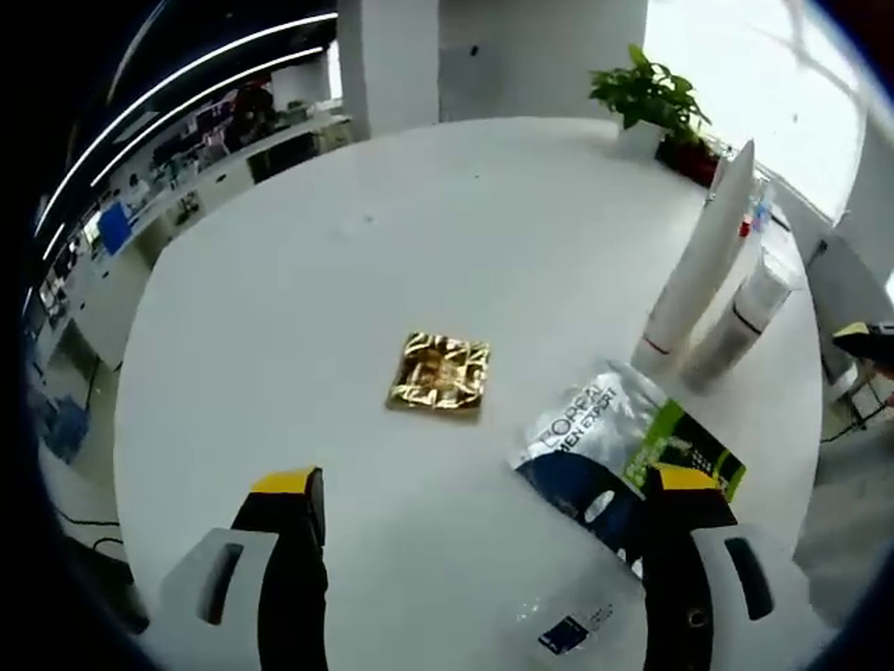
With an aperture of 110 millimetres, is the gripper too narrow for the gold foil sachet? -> no
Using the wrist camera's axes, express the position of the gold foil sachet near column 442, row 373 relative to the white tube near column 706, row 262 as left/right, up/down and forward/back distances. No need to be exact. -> left 144 millimetres / down 64 millimetres / forward 86 millimetres
